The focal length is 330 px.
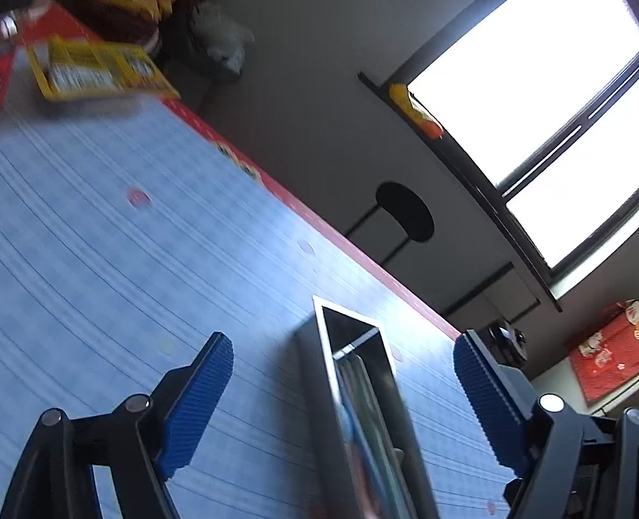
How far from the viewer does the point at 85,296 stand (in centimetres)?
18.8

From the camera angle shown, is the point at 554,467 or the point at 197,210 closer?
the point at 554,467

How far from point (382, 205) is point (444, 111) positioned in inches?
19.83

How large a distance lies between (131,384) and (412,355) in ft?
1.230

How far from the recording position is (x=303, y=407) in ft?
0.868

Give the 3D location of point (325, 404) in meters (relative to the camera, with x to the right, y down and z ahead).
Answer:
(0.003, 0.115, 0.246)

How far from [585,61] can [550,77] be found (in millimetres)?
229

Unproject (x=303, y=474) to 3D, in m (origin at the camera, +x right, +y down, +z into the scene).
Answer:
(-0.015, 0.165, 0.217)

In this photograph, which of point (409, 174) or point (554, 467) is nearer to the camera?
point (554, 467)

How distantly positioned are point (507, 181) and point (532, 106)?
0.364m

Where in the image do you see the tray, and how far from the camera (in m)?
(323, 422), 0.240 m

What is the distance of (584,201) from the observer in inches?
50.44

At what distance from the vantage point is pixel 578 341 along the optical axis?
1.469 metres

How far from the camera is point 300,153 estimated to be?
1.166 metres

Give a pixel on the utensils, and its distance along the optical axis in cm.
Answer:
[382, 449], 25.8 cm

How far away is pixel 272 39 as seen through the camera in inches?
37.43

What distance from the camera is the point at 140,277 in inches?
9.22

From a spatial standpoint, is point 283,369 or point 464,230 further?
point 464,230

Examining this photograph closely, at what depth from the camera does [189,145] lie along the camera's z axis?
0.391 m
